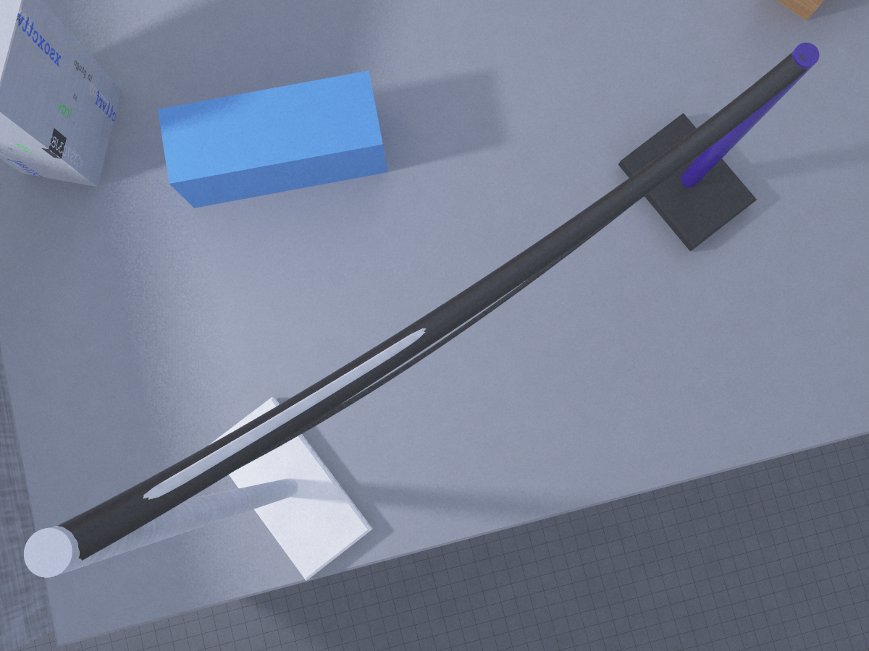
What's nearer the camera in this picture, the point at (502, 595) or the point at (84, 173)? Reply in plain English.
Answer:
Of the point at (502, 595) and the point at (84, 173), the lower depth value goes to the point at (84, 173).
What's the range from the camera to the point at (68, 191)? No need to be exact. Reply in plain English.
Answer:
The distance from the camera to the point at (68, 191) is 29 inches.
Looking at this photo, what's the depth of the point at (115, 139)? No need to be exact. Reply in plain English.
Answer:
Looking through the camera, the point at (115, 139) is about 29 inches away.
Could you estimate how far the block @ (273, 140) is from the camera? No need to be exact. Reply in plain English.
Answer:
Relative to the camera, the block @ (273, 140) sits at a depth of 26 inches.
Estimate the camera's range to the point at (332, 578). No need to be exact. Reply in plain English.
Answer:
From the viewpoint of this photo, the point at (332, 578) is 59 inches away.
